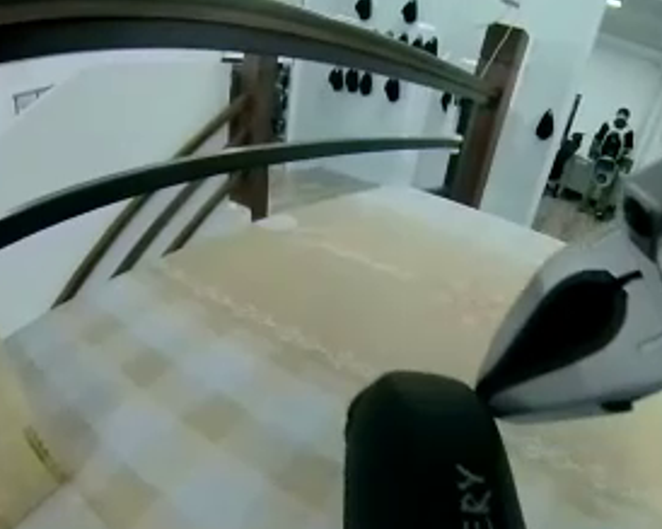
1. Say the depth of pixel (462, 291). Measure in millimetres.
About 361 millimetres.
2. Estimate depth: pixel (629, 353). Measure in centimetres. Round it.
About 10 centimetres.
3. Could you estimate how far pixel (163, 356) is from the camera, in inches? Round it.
About 10 inches.
